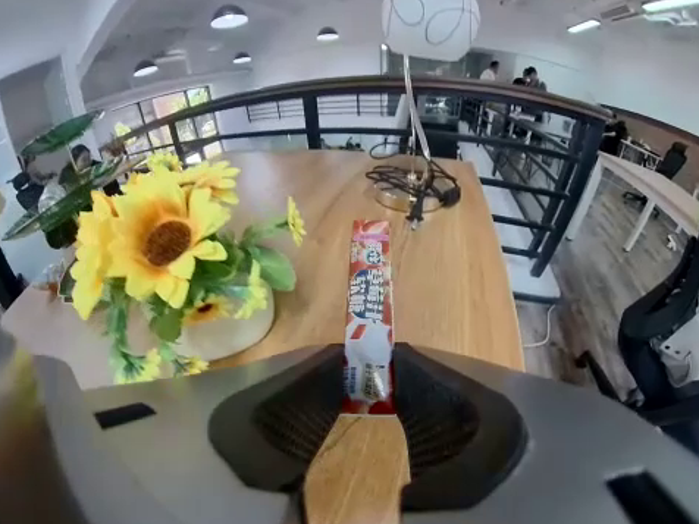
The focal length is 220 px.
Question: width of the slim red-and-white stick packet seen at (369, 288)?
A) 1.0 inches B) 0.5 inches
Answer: A)

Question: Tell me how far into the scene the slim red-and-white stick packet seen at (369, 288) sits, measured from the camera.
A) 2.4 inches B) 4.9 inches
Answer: B)

